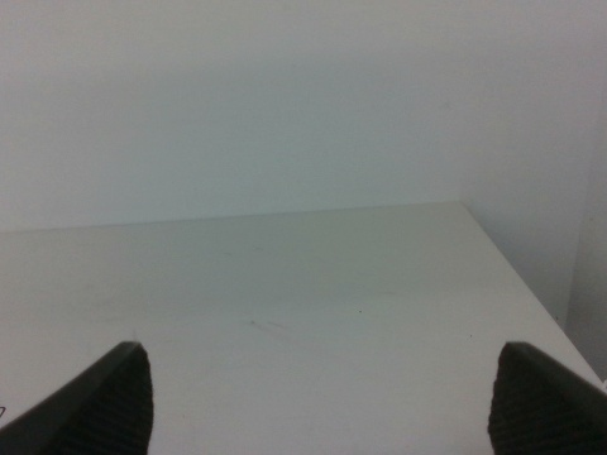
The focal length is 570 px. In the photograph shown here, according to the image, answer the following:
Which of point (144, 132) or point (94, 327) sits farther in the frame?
point (144, 132)

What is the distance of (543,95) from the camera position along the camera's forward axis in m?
0.62

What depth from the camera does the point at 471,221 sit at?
2.103ft

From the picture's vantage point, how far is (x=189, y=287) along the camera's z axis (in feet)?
1.76

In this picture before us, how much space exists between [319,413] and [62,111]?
424 millimetres

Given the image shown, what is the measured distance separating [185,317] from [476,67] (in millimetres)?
391

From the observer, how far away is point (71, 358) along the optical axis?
439mm

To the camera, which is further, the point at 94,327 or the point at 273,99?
the point at 273,99

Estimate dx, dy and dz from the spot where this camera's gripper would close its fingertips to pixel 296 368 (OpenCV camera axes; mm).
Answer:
(-9, 69, 291)

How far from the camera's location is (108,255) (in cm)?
61.8

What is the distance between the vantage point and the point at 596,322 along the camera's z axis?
2.192 ft

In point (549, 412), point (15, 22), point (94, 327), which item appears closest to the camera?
point (549, 412)

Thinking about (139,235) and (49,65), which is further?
(139,235)

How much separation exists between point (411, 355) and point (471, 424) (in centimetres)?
7.3

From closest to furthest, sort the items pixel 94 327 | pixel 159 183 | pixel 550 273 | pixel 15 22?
1. pixel 94 327
2. pixel 15 22
3. pixel 159 183
4. pixel 550 273

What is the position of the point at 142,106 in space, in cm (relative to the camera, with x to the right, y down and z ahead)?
(-17.0, -12.7, 59.8)

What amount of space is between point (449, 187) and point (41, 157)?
1.492 feet

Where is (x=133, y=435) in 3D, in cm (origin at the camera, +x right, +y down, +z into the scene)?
(-3.1, 3.8, 10.5)

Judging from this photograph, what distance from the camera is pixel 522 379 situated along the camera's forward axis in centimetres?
10.6

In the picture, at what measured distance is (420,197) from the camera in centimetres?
66.1

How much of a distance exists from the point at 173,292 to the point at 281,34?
0.28m

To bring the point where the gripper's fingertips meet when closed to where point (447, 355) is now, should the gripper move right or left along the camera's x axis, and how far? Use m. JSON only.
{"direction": "right", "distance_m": 0.099}

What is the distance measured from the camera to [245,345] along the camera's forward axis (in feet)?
1.44

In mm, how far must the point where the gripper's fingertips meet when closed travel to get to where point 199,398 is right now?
289

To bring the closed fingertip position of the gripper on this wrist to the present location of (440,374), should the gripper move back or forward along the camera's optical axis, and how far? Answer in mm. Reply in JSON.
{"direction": "forward", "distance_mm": 277}

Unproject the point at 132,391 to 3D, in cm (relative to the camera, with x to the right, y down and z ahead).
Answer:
(-3.1, 3.0, 10.3)

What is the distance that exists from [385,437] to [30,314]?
13.39 inches
